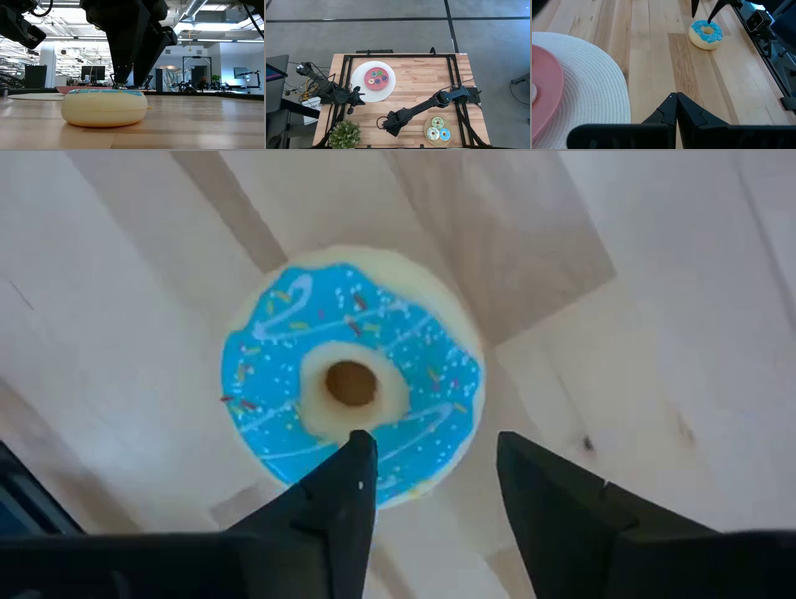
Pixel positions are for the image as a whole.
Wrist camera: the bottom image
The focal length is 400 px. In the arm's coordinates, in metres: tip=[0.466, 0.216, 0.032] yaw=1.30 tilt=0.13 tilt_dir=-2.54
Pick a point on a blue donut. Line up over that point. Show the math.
Blue donut: at (351, 384)
Going straight down, the gripper lands at: (438, 433)
Offset right in the image ≈ -0.026 m
Offset up in the image ≈ 0.012 m
Image right, in the arm's axes = (cos(yaw), sin(yaw)) = (cos(1.30), sin(1.30)) = (0.267, 0.964)
Image up, in the arm's axes = (-sin(yaw), cos(yaw)) = (-0.964, 0.267)
Move = offset right × image right + offset up × image up = -0.026 × (0.267, 0.964) + 0.012 × (-0.964, 0.267) = (-0.019, -0.022) m
Target = tip + move = (0.466, 0.216) + (-0.019, -0.022) = (0.447, 0.194) m
Length of the move = √((-0.019)² + (-0.022)²) = 0.029 m
Lined up to begin with (within 0.02 m)? 0.029 ≥ 0.02, so no
